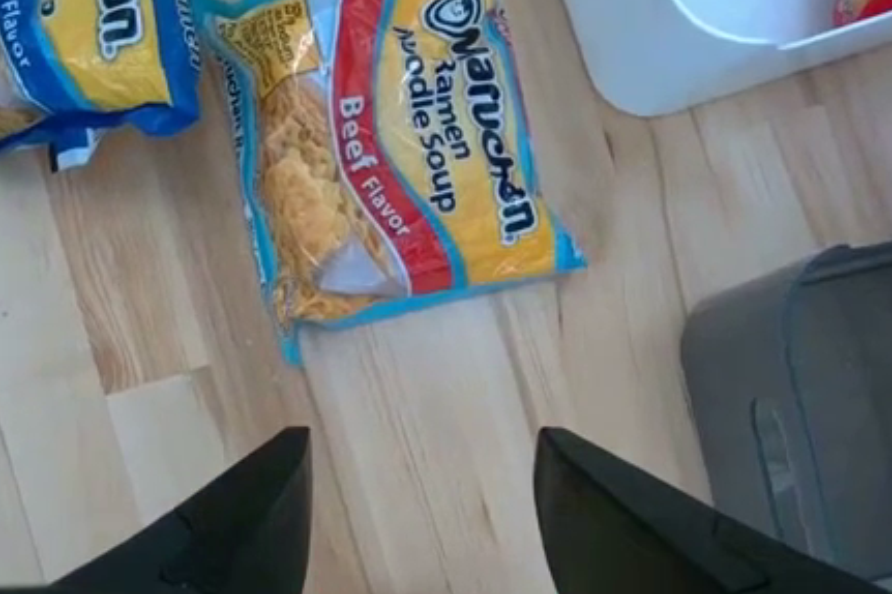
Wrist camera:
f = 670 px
- Along the viewing direction, how far away is the blue-and-red beef packet, in m?
- about 0.227 m
- Along the viewing direction, how far away is the dark bin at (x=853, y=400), in m?
- about 0.255 m
- how much do we shift the wrist sideways to center the fingers on the dark bin
Report lengths in m.
- right by 0.176 m
- To get the tool pointing straight at the blue-and-red beef packet, which way do I go and by how much, in m?
- left by 0.004 m, up by 0.039 m
